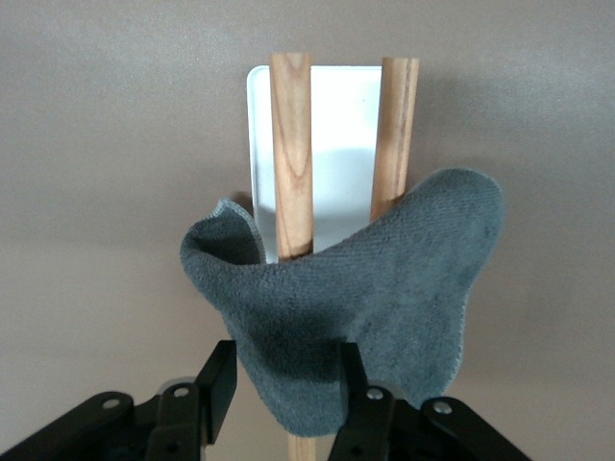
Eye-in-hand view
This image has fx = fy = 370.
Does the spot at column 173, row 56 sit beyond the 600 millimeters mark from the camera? Nope.
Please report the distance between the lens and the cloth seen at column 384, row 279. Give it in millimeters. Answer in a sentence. Judging by eye, the cloth seen at column 384, row 279 is 164 millimeters from the camera.
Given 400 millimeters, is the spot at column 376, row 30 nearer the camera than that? Yep.
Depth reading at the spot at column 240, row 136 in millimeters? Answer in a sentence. In this image, the depth of the spot at column 240, row 136 is roughly 260 millimeters.
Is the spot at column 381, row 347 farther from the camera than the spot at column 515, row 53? Nope.
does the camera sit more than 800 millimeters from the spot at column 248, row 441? Nope.
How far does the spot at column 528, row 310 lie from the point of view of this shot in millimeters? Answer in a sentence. Looking through the camera, the spot at column 528, row 310 is about 315 millimeters away.
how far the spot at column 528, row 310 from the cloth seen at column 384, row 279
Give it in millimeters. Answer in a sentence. A straight line from the spot at column 528, row 310 to the cloth seen at column 384, row 279 would be 219 millimeters long.
